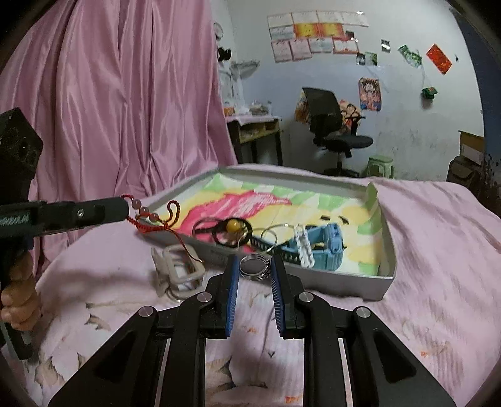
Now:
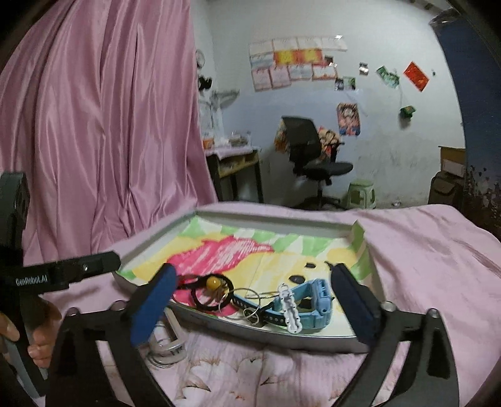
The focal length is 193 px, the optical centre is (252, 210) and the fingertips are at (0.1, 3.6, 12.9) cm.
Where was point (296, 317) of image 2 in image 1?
[310, 254]
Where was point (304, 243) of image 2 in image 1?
[321, 200]
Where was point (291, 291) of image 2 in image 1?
[305, 231]
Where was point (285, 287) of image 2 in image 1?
[300, 227]
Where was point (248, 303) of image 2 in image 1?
[265, 242]
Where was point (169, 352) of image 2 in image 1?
[186, 287]
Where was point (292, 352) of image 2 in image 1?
[305, 288]
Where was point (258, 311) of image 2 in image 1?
[274, 248]
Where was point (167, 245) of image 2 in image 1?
[190, 198]
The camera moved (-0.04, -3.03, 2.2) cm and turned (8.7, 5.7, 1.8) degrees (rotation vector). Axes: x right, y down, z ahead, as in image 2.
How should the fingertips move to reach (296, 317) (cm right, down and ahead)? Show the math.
Same point in image 1: (310, 254)
Lens distortion: too large to triangulate
Estimated depth ≈ 15.2 cm
Right of the camera ≈ 4.1 cm
Down from the camera ≈ 9.7 cm
Offset = (right, down, depth) - fingertips = (4.1, 9.7, 15.2) - (0.1, 3.6, 12.9) = (4.0, 6.1, 2.3) cm
Between the fingers? no
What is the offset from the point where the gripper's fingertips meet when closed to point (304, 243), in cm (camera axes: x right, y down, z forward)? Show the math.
Same point in image 1: (321, 200)
Lens distortion: too large to triangulate
Estimated depth ≈ 33.7 cm
Right of the camera ≈ 9.6 cm
Down from the camera ≈ 6.0 cm
Offset = (right, down, depth) - fingertips = (9.6, 6.0, 33.7) - (0.1, 3.6, 12.9) = (9.5, 2.4, 20.8) cm
Between the fingers? no
